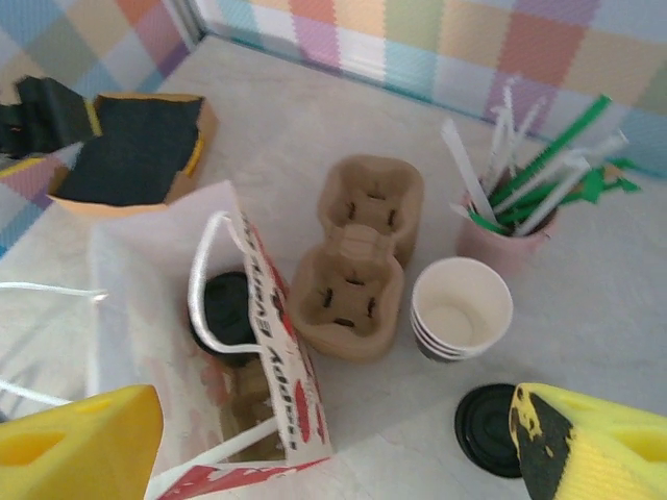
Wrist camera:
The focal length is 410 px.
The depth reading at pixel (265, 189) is 637 mm.
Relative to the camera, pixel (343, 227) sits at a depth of 466 mm.
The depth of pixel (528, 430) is 86 mm.
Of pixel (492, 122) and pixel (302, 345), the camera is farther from pixel (492, 122).
